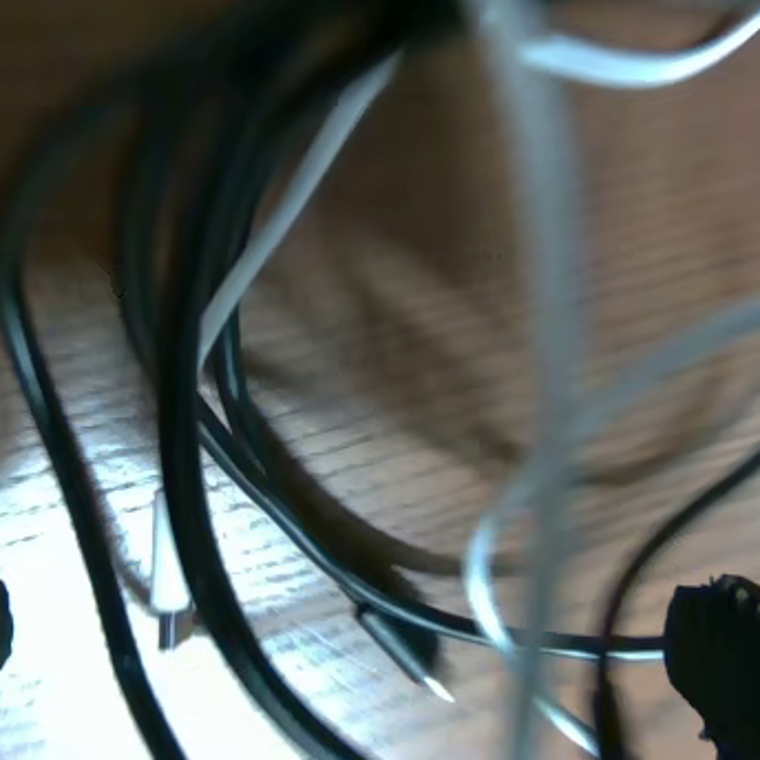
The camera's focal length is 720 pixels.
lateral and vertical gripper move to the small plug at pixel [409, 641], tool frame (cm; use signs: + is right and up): [1.5, -4.9]
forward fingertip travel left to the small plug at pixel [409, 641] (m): 0.041
